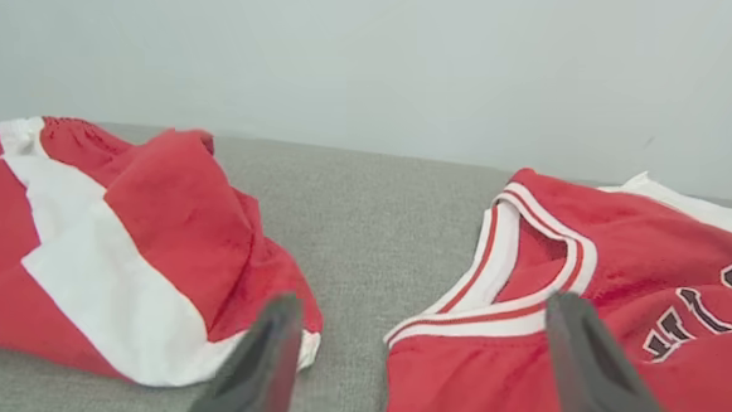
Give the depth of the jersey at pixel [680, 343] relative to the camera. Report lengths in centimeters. 24.1 centimeters or so.
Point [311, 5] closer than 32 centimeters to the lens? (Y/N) N
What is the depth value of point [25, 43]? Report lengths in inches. That's 24.4 inches.
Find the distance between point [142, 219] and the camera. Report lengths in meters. Estimated at 0.253 meters.
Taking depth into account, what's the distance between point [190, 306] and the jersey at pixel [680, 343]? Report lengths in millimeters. Around 200 millimeters.
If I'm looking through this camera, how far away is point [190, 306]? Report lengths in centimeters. Approximately 24.4 centimeters.
